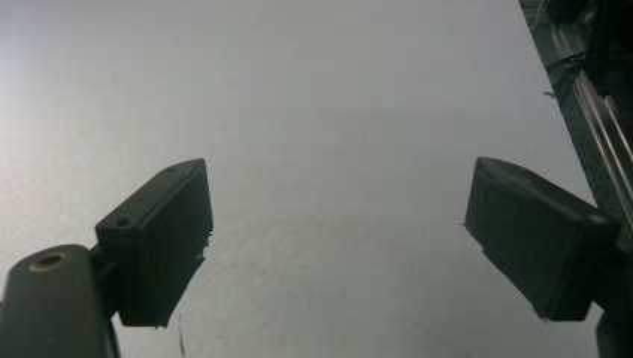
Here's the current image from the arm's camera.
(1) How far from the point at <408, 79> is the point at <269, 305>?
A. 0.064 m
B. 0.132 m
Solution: B
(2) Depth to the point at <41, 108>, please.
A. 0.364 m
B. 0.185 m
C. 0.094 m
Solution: B
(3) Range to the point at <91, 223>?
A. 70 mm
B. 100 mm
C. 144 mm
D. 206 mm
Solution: C
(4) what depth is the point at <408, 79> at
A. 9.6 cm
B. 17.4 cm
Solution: B
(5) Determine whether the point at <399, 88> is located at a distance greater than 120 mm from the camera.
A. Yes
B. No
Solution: A
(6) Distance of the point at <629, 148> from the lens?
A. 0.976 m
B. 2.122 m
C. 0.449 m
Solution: A
